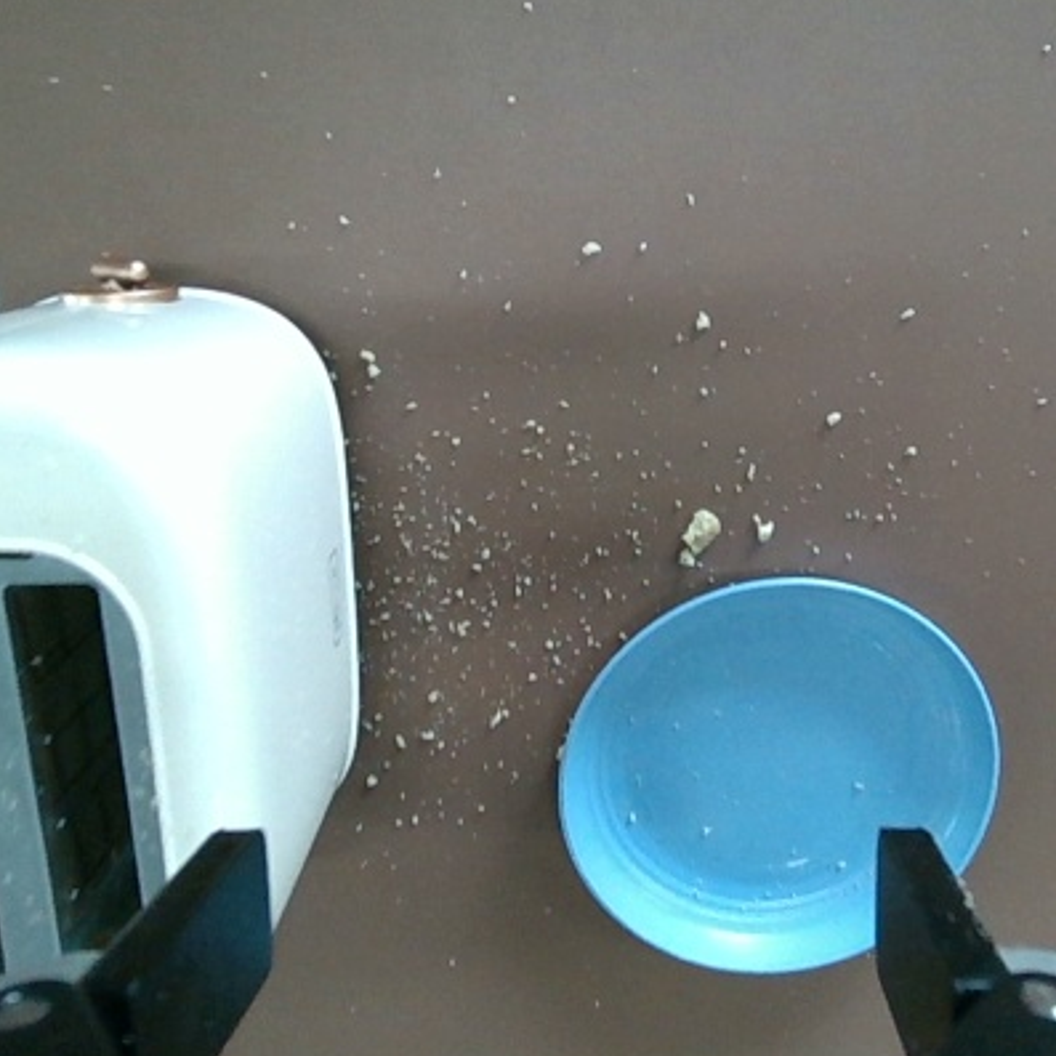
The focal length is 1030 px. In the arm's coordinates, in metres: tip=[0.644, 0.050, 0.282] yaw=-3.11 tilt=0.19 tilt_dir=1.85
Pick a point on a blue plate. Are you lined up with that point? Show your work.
Blue plate: pixel (788, 716)
Where the gripper would land: (583, 428)
Gap right in the image ~ 0.089 m
Gap up in the image ~ -0.137 m
Image right, in the arm's axes = (cos(yaw), sin(yaw)) = (cos(-3.11), sin(-3.11)) = (-1.000, -0.032)
Image up, in the arm's axes = (-sin(yaw), cos(yaw)) = (0.032, -1.000)
Move = gap right * image right + gap up * image up = 0.089 * (-1.000, -0.032) + (-0.137) * (0.032, -1.000) = (-0.093, 0.134) m
Goal = tip + move = (0.644, 0.050) + (-0.093, 0.134) = (0.551, 0.184) m
Length of the move = sqrt((-0.093)**2 + 0.134**2) = 0.163 m
Lined up (within 0.02 m)? 0.163 >= 0.02, so no
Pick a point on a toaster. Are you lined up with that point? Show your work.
Toaster: pixel (67, 575)
Where the gripper would land: (583, 428)
Gap right in the image ~ -0.136 m
Gap up in the image ~ 0.004 m
Image right, in the arm's axes = (cos(yaw), sin(yaw)) = (cos(-3.11), sin(-3.11)) = (-1.000, -0.032)
Image up, in the arm's axes = (-sin(yaw), cos(yaw)) = (0.032, -1.000)
Move = gap right * image right + gap up * image up = -0.136 * (-1.000, -0.032) + 0.004 * (0.032, -1.000) = (0.136, 0.000) m
Goal = tip + move = (0.644, 0.050) + (0.136, 0.000) = (0.780, 0.050) m
Length of the move = sqrt(0.136**2 + 0.000**2) = 0.136 m
Lined up (within 0.02 m)? 0.136 >= 0.02, so no
